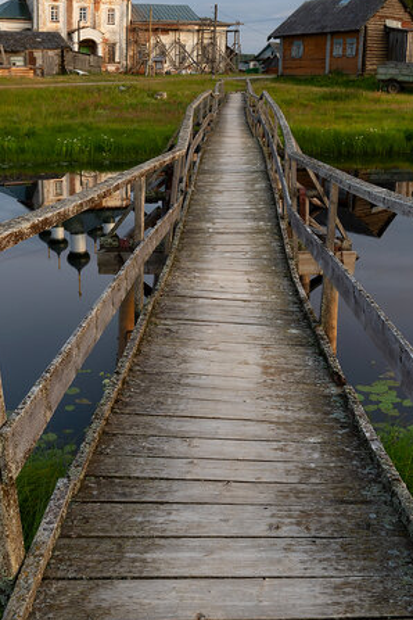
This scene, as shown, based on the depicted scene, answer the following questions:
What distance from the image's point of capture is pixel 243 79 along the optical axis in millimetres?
52136

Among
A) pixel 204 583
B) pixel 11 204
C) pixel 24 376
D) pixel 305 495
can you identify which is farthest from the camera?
pixel 11 204

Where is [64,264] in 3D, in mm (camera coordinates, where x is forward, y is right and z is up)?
(14592, -2725, 887)

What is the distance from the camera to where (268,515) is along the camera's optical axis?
3.33 meters

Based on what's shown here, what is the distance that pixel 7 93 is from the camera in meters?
33.9

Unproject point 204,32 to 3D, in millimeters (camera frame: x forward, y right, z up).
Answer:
(66626, -131, 24669)

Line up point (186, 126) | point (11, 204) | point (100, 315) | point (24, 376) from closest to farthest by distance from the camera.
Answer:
point (100, 315), point (24, 376), point (186, 126), point (11, 204)

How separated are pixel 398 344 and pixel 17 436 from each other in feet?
6.00

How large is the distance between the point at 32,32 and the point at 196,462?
57.8 m

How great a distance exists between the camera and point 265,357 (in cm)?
547

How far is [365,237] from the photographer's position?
17032 millimetres

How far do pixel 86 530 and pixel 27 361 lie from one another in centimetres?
664

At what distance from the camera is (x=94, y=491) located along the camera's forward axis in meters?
3.53

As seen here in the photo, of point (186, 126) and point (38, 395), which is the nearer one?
point (38, 395)

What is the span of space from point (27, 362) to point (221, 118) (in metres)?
17.3

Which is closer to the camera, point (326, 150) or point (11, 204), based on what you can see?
point (11, 204)

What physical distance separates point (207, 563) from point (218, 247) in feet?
21.0

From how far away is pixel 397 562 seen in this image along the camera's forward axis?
9.61ft

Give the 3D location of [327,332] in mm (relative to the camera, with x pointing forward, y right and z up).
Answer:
(7359, 1204, -217)

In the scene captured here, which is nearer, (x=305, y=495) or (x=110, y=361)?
(x=305, y=495)

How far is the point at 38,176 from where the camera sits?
21.4m

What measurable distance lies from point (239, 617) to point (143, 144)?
21074 mm

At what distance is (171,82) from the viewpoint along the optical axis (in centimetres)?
4247
